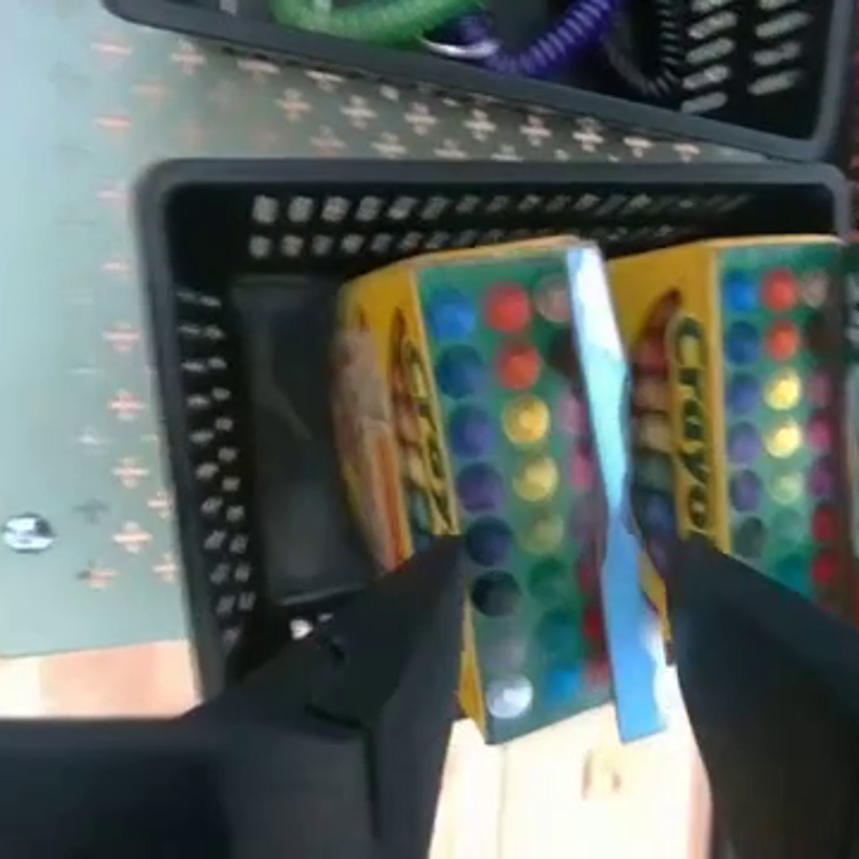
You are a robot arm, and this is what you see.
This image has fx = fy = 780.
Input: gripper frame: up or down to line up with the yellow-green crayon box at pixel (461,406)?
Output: up
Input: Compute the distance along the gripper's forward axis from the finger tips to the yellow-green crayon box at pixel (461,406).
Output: around 0.009 meters
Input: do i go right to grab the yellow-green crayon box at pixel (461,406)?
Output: no
